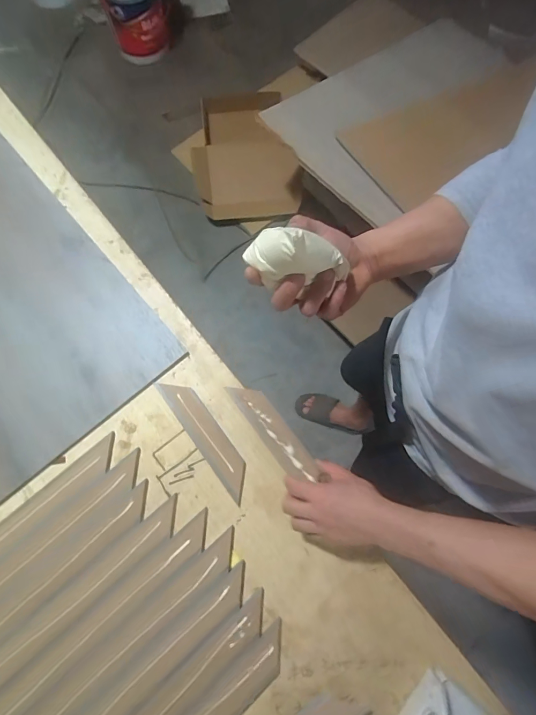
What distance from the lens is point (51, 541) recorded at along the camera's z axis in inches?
20.74

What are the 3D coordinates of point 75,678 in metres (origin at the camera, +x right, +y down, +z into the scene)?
(-0.252, 0.421, 0.487)

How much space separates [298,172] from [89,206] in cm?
120.3

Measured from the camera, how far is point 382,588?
0.53m

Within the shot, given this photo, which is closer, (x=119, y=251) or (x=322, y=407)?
(x=119, y=251)

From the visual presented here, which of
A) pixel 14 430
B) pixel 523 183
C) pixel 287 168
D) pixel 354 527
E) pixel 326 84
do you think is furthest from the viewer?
pixel 287 168

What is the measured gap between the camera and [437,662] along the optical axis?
1.661ft

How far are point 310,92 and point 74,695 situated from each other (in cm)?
159.2

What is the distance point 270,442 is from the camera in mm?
567

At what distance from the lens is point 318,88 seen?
127.7 cm

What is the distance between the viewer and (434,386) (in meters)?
0.36

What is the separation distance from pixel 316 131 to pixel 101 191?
3.313 feet

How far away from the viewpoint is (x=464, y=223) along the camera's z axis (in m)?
0.41

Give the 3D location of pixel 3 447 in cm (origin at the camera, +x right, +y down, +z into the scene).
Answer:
(-40.4, 13.8, 56.7)

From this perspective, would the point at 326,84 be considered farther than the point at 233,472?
Yes

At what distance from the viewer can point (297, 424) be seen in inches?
52.63

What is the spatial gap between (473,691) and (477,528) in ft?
0.92

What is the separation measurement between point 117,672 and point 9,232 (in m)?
0.72

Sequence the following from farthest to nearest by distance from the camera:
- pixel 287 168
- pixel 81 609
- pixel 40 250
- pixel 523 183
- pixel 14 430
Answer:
1. pixel 287 168
2. pixel 40 250
3. pixel 14 430
4. pixel 81 609
5. pixel 523 183

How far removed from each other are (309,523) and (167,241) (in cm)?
137.0

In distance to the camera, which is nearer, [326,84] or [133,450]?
[133,450]

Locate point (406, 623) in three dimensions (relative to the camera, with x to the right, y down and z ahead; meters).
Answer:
(0.193, 0.371, 0.518)

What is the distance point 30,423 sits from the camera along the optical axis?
0.58m
